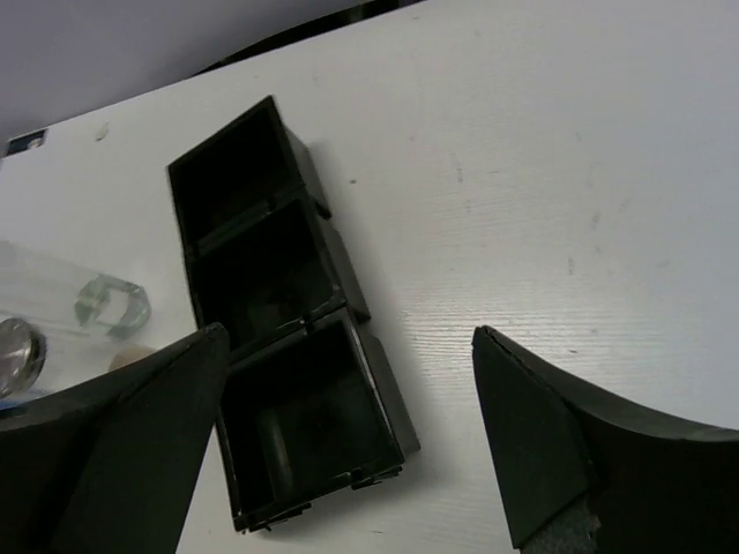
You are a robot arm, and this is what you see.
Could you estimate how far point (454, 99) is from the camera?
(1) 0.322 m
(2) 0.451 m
2

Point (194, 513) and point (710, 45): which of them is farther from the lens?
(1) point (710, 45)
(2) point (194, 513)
2

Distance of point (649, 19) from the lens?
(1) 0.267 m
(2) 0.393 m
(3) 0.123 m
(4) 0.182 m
2

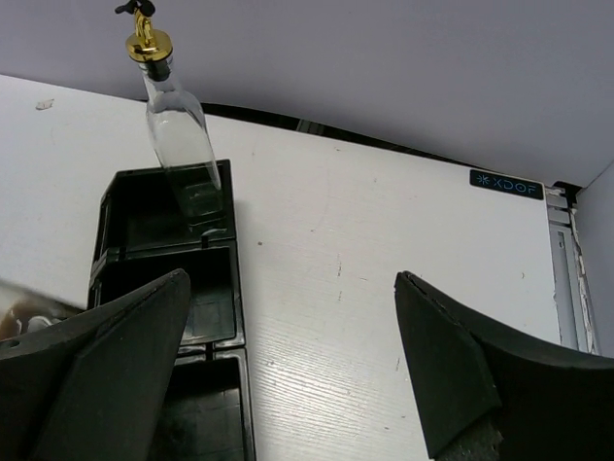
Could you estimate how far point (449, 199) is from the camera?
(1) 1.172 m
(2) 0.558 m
2

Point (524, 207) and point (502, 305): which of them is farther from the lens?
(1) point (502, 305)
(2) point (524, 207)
2

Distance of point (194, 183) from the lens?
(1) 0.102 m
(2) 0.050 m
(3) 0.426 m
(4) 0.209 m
3

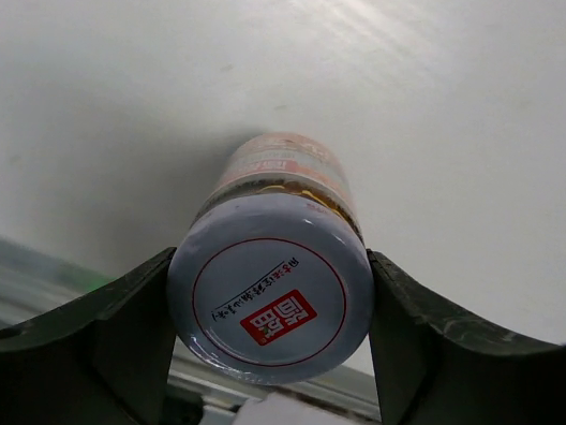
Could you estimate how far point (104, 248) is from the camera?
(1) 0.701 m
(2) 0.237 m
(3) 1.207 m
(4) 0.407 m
2

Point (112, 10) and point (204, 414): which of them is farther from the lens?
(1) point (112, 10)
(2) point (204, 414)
2

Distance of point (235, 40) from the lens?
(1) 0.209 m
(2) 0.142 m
1

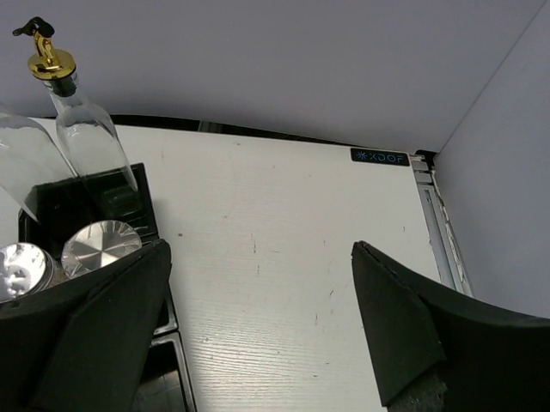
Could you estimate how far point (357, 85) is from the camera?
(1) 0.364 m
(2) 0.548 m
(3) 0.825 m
2

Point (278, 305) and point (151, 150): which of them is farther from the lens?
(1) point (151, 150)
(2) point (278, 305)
1

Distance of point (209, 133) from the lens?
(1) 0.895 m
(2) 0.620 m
2

